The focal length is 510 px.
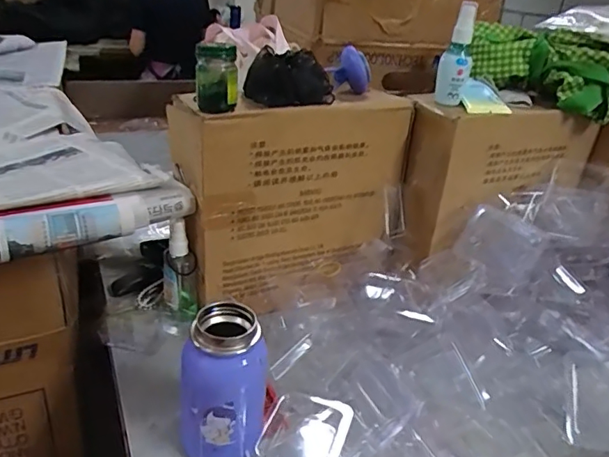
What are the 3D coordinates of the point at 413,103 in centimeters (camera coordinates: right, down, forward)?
(13.9, -16.0, 65.7)

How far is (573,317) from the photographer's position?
2.075ft

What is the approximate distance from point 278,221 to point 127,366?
0.243 meters

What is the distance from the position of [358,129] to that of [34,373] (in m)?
0.513

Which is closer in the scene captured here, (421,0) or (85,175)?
(85,175)

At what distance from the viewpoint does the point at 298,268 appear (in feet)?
2.233

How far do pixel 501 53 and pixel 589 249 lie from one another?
29.2 centimetres

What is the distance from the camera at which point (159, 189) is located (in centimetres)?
59.5

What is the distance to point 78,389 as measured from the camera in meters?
0.703

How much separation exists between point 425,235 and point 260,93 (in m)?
0.282

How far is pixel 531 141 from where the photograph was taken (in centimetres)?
69.3

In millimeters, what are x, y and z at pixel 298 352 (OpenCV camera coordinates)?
(-7, 136, 566)

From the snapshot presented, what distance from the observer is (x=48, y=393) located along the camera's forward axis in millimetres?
671

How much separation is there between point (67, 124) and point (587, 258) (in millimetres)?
819

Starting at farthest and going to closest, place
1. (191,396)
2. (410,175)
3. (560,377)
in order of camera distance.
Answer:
(410,175)
(560,377)
(191,396)

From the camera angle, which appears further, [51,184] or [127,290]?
[127,290]

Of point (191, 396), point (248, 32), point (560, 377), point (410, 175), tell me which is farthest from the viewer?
point (248, 32)

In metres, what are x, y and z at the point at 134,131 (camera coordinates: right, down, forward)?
(-0.460, -0.263, 1.377)

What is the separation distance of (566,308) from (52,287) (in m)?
0.624

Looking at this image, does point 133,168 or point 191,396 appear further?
point 133,168

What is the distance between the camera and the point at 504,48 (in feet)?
2.358

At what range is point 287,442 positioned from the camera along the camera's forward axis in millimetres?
482

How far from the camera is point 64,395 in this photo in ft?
2.270
